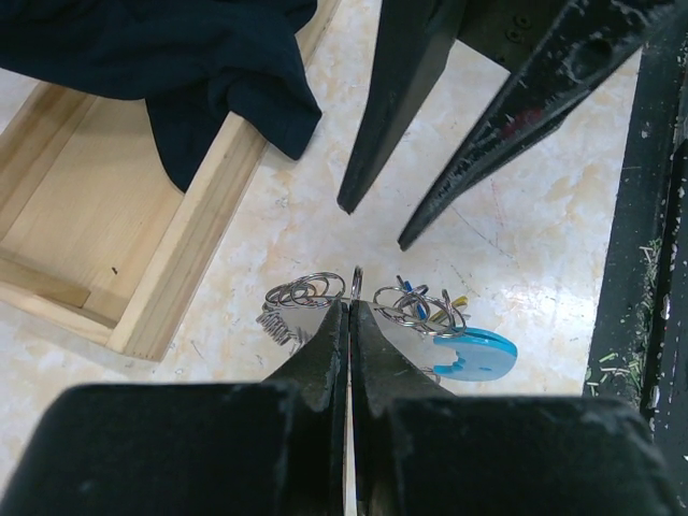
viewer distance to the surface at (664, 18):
8.3cm
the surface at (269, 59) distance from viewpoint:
33.3cm
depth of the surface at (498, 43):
14.6cm
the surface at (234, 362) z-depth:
33.3cm
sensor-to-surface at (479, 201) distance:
34.6cm
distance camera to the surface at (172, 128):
40.9cm
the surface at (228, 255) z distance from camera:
36.7cm
